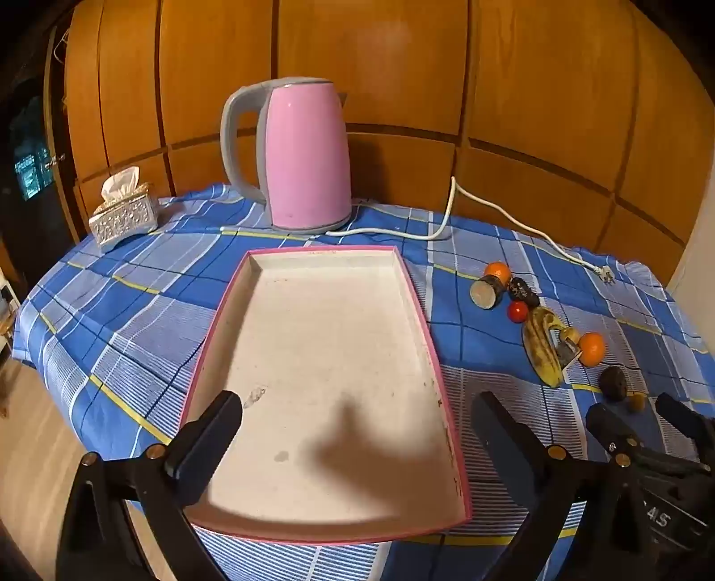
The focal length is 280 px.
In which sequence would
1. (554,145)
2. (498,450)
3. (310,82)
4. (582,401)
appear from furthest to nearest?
(554,145) > (310,82) > (582,401) > (498,450)

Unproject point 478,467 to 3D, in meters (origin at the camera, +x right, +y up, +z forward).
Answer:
(0.092, -0.116, 0.165)

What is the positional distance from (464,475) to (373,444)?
7.0cm

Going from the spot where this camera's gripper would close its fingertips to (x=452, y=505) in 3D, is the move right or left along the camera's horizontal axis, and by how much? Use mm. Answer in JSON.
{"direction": "right", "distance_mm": 63}

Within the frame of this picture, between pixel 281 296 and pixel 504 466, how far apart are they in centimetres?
27.6

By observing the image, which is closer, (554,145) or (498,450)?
(498,450)

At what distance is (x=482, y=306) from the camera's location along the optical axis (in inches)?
11.92

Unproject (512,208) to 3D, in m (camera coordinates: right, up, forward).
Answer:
(0.328, 0.216, 0.477)

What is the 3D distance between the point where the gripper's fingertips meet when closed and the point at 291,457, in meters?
0.09

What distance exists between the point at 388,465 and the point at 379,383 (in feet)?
0.23

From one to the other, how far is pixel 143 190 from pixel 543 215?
34.21 inches

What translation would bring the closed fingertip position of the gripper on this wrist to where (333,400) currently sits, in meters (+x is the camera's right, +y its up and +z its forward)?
(-0.017, -0.035, 0.079)

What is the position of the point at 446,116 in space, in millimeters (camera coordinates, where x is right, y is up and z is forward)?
(169, 362, 395)

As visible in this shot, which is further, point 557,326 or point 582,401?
point 557,326

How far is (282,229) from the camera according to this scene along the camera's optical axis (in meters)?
0.40

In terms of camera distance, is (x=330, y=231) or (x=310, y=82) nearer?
(x=310, y=82)

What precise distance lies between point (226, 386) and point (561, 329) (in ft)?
1.24

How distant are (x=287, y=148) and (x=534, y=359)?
39.6 centimetres

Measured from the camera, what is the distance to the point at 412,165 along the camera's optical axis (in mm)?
481

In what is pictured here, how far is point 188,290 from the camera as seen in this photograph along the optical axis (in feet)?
1.04

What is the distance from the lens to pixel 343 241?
39.3 centimetres

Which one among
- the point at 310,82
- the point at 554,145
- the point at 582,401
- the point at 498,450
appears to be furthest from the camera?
the point at 554,145

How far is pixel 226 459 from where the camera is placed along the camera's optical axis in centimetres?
16.4

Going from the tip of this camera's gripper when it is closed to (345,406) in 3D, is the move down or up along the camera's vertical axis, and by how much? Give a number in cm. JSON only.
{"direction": "down", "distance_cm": 4.0}

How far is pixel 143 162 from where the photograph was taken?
1.853 ft

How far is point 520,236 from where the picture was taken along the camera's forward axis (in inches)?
17.73

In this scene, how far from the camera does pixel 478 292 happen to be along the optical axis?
301 mm
